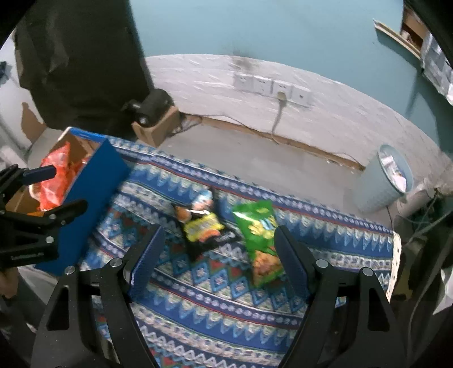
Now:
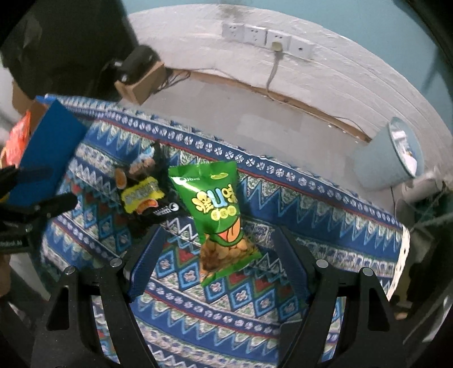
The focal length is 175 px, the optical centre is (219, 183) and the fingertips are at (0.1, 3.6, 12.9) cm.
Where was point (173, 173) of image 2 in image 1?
[234, 209]
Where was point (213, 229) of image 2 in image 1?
[265, 245]
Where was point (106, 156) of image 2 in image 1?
[158, 195]
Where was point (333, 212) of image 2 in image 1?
[338, 229]
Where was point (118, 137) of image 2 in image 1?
[170, 180]
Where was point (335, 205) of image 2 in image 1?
[339, 223]
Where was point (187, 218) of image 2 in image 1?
[236, 243]
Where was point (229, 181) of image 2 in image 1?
[270, 214]
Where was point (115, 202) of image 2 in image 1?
[171, 234]
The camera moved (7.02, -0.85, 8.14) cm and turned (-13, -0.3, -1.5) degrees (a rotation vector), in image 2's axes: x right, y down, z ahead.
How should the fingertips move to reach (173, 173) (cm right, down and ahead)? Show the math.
Match in image 1: (234, 209)
Lens distortion: small
Corrected for the turn = (234, 209) rotated by (13, 0.3, 1.5) degrees = (235, 169)
Shift in x = 235 - 173 = 62 px
Pixels from centre = 235 - 219 = 16 px
Depth = (focal length * move right - pixels from centre * move ahead) / shift = (175 * 7.02 - 16 * 8.14) / 62 = (1228.5 - 130.24) / 62 = 1098.26 / 62 = 17.7 cm
Right of the camera = (x - centre x) * depth / focal length = (173 - 219) * 17.7 / 175 = -4.7 cm
Down from the camera = (y - centre y) * depth / focal length = (173 - 183) * 17.7 / 175 = -1.0 cm
Offset = (right, down, depth) - fingertips = (-4.7, -1.0, 17.7) - (0.1, 3.6, 12.9) = (-4.8, -4.6, 4.8) cm
Between the fingers? no
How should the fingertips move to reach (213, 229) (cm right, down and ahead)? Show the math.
Match in image 1: (265, 245)
Lens distortion: too large to triangulate
Estimated depth: about 15.9 cm
Right of the camera = (x - centre x) * depth / focal length = (213 - 219) * 15.9 / 175 = -0.5 cm
Down from the camera = (y - centre y) * depth / focal length = (229 - 183) * 15.9 / 175 = 4.2 cm
Offset = (right, down, depth) - fingertips = (-0.5, 4.2, 15.9) - (0.1, 3.6, 12.9) = (-0.6, 0.6, 3.0) cm
Between the fingers? no
